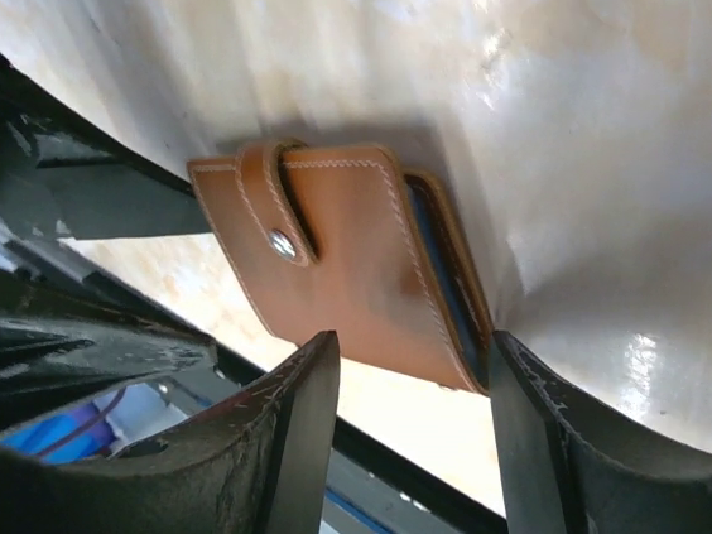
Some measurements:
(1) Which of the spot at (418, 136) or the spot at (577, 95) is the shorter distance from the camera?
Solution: the spot at (577, 95)
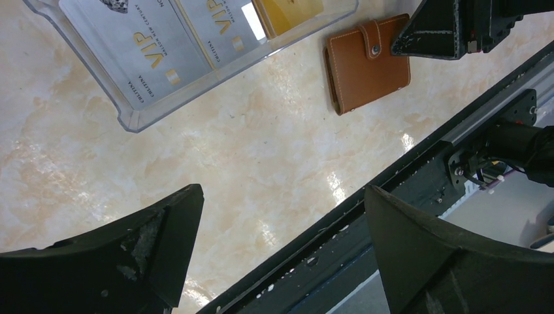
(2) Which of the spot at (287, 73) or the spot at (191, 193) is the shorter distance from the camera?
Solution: the spot at (191, 193)
